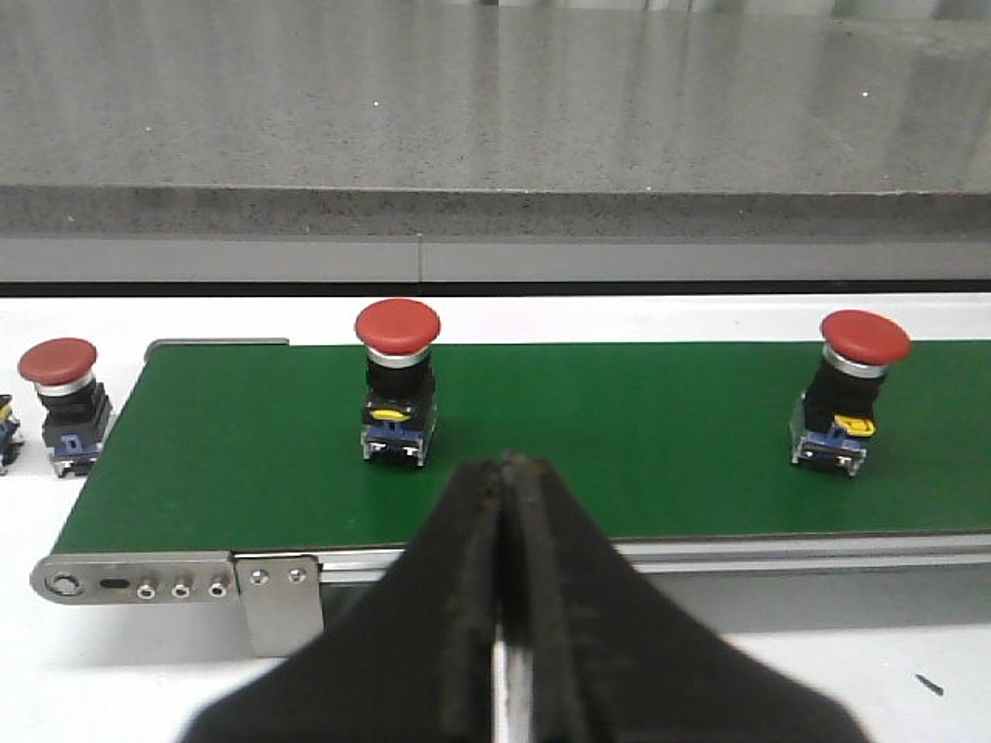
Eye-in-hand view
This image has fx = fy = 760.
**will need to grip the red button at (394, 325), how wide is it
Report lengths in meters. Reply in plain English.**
The red button at (394, 325) is roughly 0.037 meters across.

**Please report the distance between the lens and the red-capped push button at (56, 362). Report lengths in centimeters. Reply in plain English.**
The camera sees the red-capped push button at (56, 362) at a depth of 40.7 centimeters.

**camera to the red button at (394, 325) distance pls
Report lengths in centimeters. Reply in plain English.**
The distance from the camera to the red button at (394, 325) is 33.3 centimeters.

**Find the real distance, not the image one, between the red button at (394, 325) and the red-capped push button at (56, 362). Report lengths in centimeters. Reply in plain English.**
The distance separating the red button at (394, 325) and the red-capped push button at (56, 362) is roughly 20.4 centimeters.

